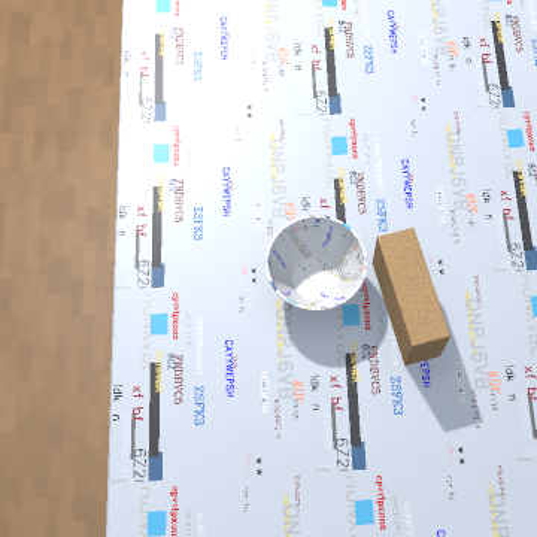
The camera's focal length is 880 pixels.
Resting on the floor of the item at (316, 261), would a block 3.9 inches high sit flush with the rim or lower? nope
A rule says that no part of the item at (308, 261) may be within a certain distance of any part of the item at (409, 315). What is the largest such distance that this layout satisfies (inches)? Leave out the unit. 0.5
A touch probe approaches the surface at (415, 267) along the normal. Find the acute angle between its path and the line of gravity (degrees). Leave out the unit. 0
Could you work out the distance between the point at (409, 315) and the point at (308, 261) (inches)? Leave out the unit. 5.6
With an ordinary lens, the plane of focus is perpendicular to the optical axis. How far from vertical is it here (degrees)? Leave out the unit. 69
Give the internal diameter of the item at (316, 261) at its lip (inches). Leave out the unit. 3.7
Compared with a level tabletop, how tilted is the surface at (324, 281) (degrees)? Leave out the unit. 0
